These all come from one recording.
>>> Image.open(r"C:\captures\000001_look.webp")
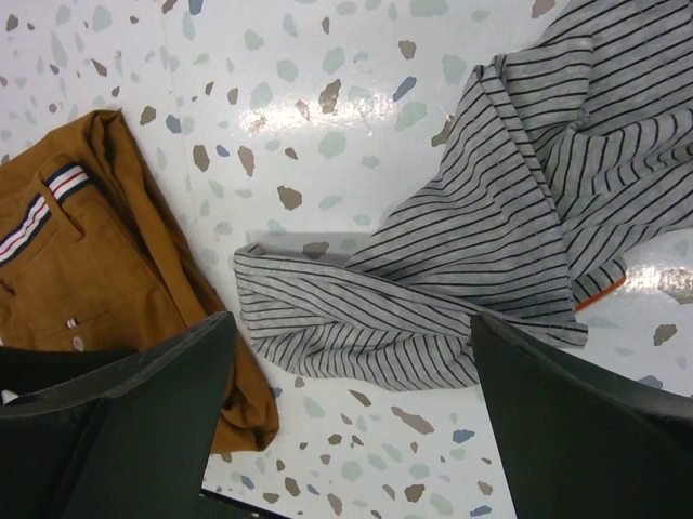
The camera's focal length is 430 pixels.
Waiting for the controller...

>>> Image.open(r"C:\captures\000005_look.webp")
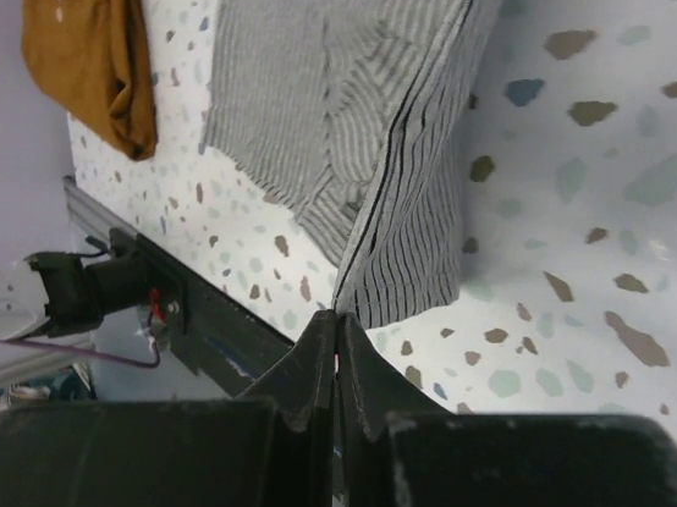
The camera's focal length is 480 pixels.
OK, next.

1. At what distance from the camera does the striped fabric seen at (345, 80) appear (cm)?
~29.4 centimetres
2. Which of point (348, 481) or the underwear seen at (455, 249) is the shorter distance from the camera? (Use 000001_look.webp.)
the underwear seen at (455, 249)
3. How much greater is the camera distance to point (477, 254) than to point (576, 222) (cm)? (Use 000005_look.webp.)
~4.1 centimetres
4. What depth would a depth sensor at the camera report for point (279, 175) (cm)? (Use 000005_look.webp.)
~36.5 centimetres
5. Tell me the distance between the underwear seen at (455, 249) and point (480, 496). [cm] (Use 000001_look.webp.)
~17.8 centimetres
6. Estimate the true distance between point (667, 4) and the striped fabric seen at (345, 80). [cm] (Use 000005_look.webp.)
~16.8 centimetres
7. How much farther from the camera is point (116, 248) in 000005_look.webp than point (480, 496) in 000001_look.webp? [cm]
34.0 centimetres
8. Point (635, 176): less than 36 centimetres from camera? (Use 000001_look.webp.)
yes
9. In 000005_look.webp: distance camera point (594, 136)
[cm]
~20.3 centimetres
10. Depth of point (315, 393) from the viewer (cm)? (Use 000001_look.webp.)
~31.8 centimetres
